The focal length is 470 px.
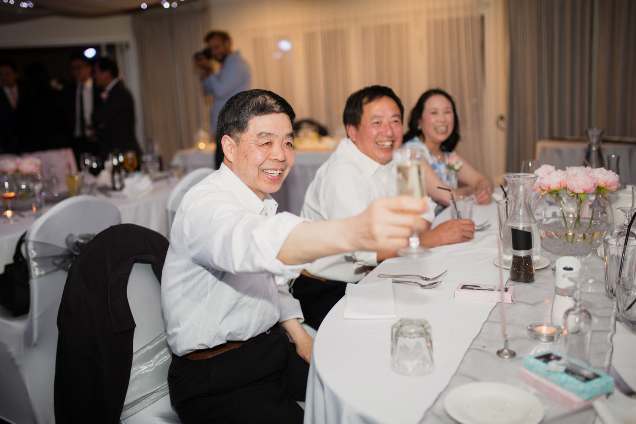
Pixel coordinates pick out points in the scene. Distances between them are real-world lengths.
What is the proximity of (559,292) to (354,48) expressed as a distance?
20.4 ft

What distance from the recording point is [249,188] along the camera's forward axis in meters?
1.45

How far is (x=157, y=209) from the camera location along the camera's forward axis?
342 cm

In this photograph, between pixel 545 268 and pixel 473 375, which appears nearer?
pixel 473 375

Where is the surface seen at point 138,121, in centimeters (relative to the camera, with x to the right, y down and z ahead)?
(-327, -164, 858)

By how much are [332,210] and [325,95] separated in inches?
207

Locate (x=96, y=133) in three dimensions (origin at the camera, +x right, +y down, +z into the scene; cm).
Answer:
(-246, -87, 525)

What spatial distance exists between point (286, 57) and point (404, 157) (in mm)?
6675

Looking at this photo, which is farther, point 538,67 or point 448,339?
point 538,67

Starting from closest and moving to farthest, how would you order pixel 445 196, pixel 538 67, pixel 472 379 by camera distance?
pixel 472 379 < pixel 445 196 < pixel 538 67

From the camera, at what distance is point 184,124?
326 inches

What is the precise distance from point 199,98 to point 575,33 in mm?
5647

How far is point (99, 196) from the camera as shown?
3410mm

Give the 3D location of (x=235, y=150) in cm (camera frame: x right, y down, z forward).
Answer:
(-25, -19, 143)

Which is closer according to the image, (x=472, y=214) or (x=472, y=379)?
(x=472, y=379)

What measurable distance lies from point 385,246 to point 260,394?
0.70 m

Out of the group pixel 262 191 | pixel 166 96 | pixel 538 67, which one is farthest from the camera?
pixel 166 96

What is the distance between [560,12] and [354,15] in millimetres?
2629

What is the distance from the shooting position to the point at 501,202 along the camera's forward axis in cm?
161

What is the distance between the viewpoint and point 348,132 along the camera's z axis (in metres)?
2.40

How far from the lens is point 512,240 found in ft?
4.62

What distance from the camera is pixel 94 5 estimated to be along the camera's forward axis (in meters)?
6.21

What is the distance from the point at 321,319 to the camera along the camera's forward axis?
1953mm
